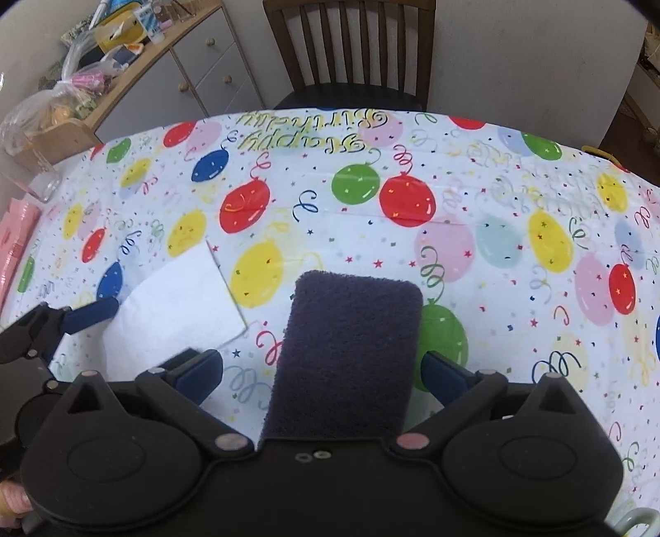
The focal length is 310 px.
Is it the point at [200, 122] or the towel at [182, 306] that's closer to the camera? the towel at [182, 306]
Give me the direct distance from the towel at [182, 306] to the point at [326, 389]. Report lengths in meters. Around 0.127 meters.
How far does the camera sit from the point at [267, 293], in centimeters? 20.0 centimeters, roughly.
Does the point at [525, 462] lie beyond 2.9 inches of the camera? nope
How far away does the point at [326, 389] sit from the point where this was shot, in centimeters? Its depth is about 14.4 centimeters.
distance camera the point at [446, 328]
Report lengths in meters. Close to 0.171 meters.
